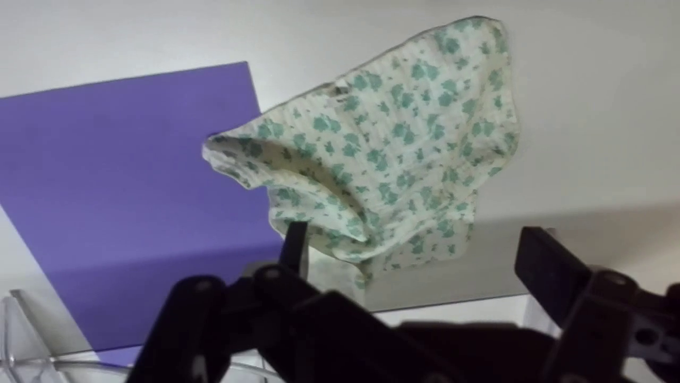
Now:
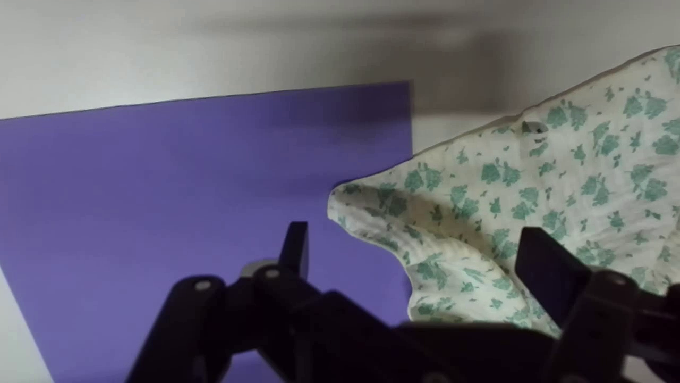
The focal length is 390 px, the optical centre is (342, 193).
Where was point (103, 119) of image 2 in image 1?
[42, 99]
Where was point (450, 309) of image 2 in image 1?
[311, 222]
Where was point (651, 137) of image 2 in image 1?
[437, 93]
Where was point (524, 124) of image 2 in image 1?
[336, 88]
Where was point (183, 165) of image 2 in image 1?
[100, 127]
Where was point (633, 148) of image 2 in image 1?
[426, 101]
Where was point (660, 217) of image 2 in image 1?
[440, 151]
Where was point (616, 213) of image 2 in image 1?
[420, 149]
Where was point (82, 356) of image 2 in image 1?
[57, 257]
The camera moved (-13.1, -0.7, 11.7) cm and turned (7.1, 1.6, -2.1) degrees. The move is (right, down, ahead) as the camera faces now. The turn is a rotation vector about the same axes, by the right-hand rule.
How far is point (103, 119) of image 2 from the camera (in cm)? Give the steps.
In image 1: (42, 99)
Lens distortion: small
Without the rotation = (42, 99) rotated by (-7.1, -1.6, 2.1) degrees = (35, 136)
Shift in x = 35 - 103 = -68 px
Pixels from centre = 35 - 342 = -307 px
Depth = (focal length * move right - pixels from centre * move ahead) / shift = (390 * (-13.1) - (-307) * 11.7) / (-68) = (-5109 - (-3591.9)) / (-68) = -1517.1 / (-68) = 22.3 cm
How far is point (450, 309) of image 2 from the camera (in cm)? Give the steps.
In image 1: (311, 222)
Lens distortion: small
Without the rotation = (311, 222) rotated by (-7.1, -1.6, 2.1) degrees = (297, 270)
Shift in x = 297 - 450 = -153 px
Pixels from centre = 297 - 342 = -45 px
Depth = (focal length * move right - pixels from centre * move ahead) / shift = (390 * (-13.1) - (-45) * 11.7) / (-153) = (-5109 - (-526.5)) / (-153) = -4582.5 / (-153) = 30.0 cm
